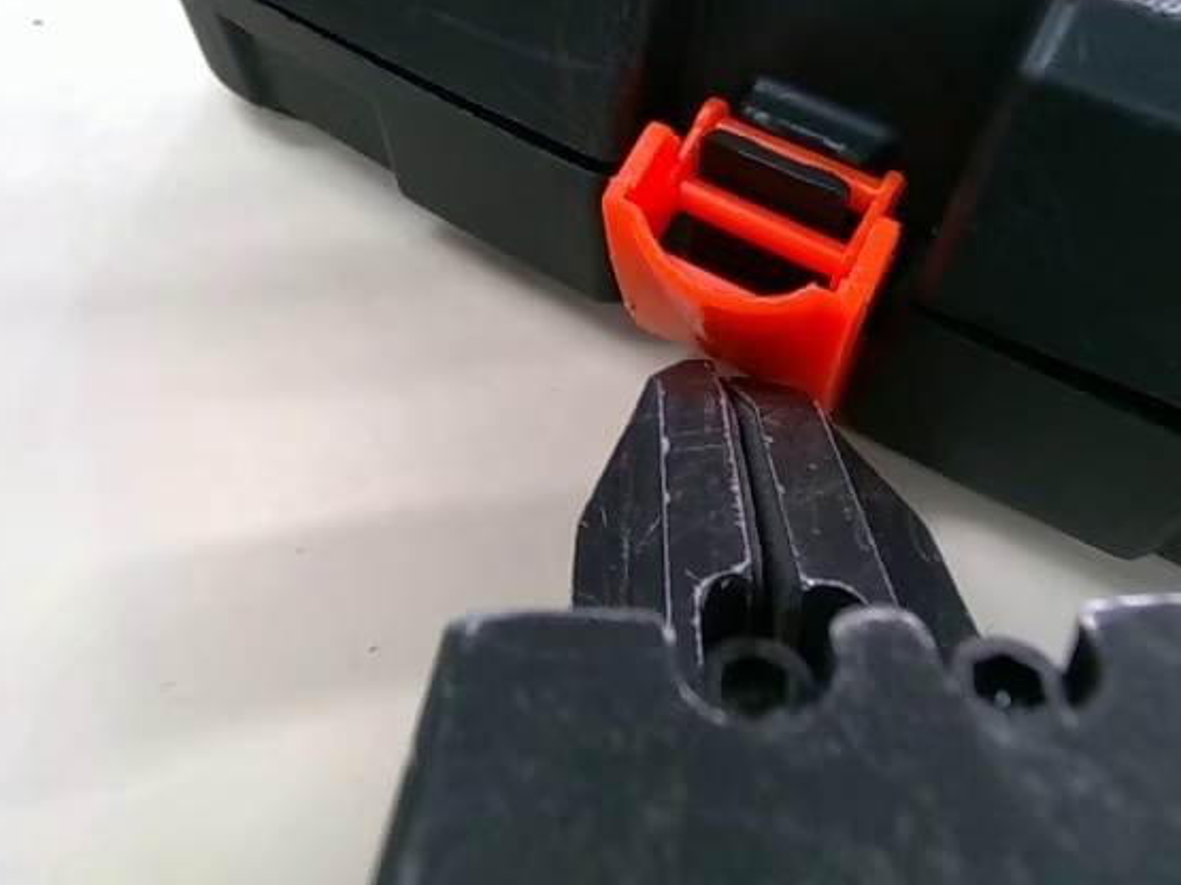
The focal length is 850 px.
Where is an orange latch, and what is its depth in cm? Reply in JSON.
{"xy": [752, 245], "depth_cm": 8.8}
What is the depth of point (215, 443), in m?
0.101
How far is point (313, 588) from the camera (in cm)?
9.2
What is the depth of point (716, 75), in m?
0.090
